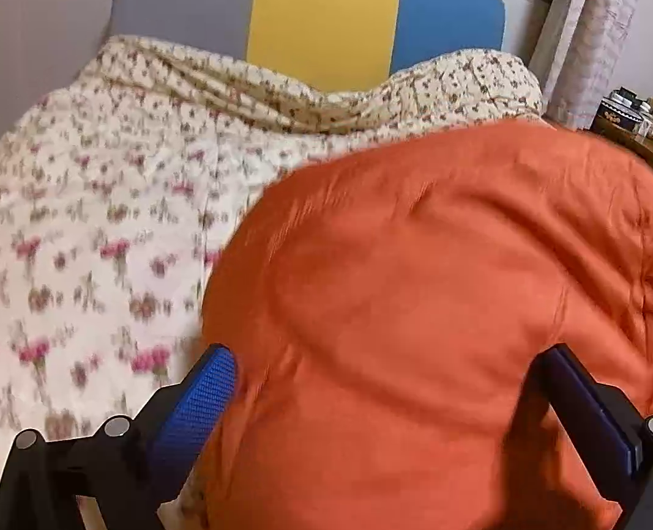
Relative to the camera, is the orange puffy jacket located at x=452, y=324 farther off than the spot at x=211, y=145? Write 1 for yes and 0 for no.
0

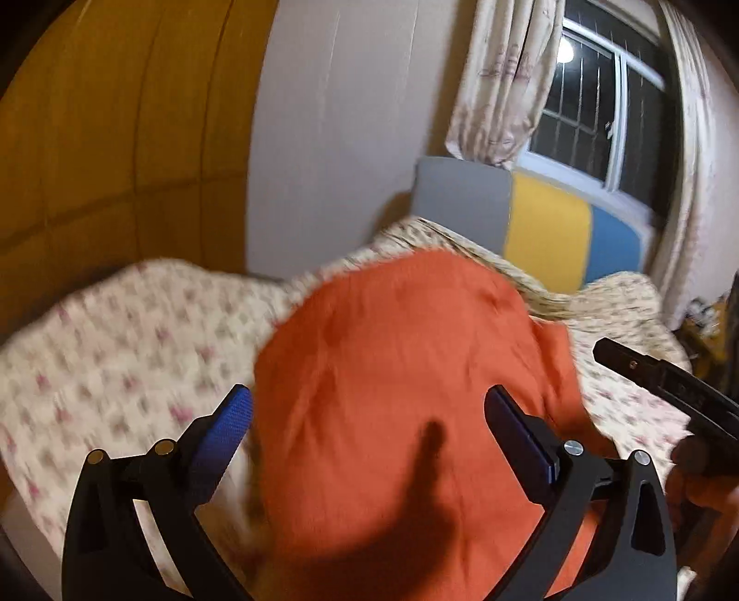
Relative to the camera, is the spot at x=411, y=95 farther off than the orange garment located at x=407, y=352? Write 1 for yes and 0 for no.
1

